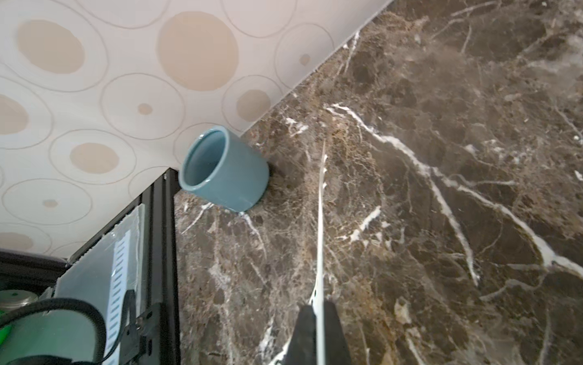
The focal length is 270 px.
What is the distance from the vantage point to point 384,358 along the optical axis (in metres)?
0.202

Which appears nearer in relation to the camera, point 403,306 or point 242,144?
point 403,306

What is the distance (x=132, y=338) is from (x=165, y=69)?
31.1 cm

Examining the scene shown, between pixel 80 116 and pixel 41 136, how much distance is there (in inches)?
2.20

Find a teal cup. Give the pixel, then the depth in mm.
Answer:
(224, 169), 287 mm

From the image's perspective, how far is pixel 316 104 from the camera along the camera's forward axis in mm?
349

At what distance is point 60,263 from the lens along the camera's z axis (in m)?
0.561

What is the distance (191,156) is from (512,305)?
1.060 feet

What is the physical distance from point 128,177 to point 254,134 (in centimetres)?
24.1

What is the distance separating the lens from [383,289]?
21.9 cm

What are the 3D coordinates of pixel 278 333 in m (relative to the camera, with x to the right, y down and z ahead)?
(-0.010, 0.126, 0.259)

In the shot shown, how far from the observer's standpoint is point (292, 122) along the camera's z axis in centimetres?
36.3

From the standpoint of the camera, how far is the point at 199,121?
1.486 ft

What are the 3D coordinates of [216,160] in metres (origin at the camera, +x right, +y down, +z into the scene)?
(-0.088, -0.026, 0.338)

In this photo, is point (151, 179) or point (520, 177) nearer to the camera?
point (520, 177)

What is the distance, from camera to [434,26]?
0.288 meters

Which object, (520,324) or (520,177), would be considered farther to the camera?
(520,177)

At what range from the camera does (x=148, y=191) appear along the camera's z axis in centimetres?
50.3
